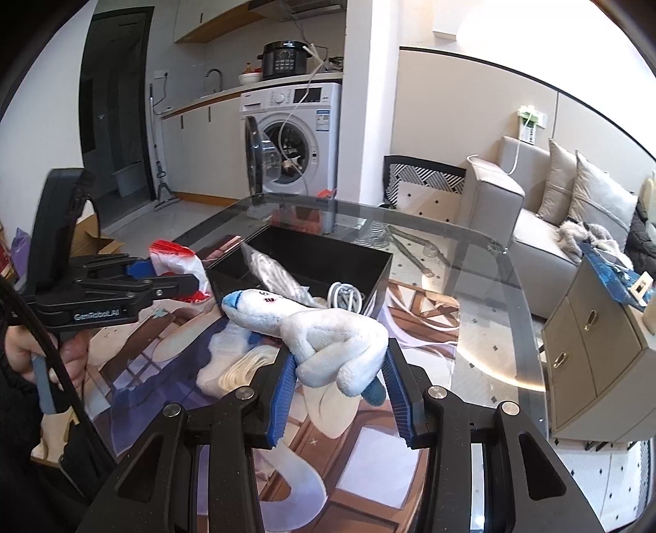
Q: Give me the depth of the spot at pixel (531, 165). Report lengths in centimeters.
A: 99.7 centimeters.
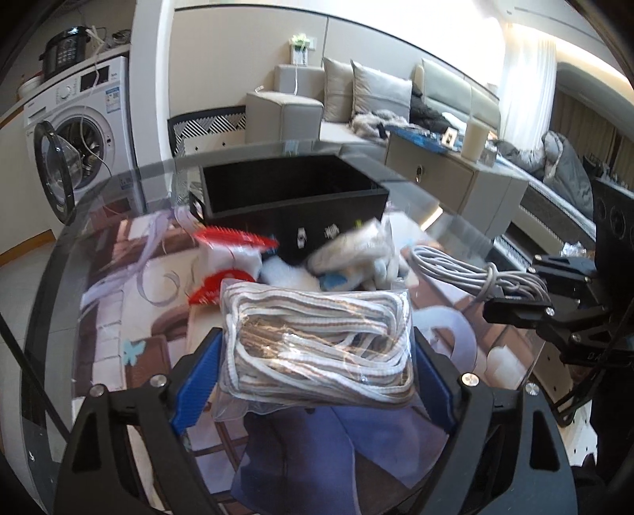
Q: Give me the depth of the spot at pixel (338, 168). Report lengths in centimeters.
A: 29.8 centimeters.
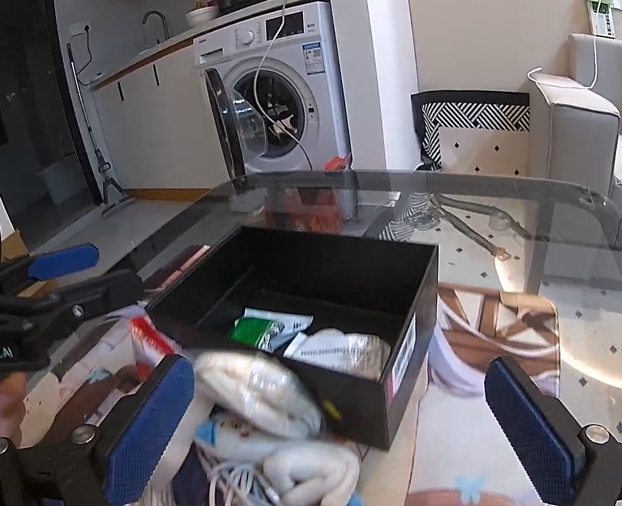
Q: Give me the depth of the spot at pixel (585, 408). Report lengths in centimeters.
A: 16.4 centimeters.
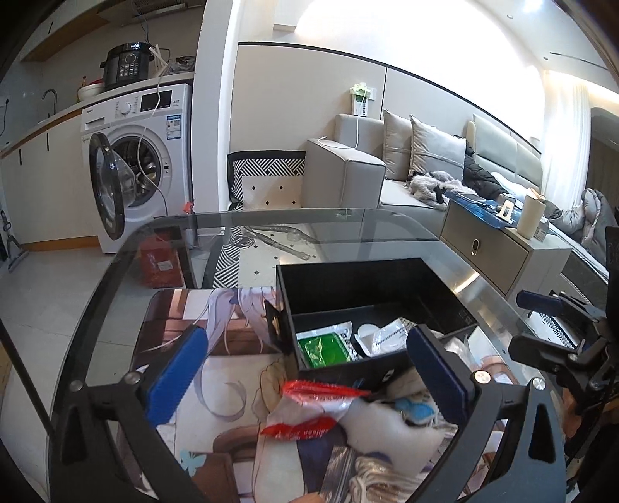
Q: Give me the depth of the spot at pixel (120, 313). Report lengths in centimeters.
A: 23.3 centimeters.
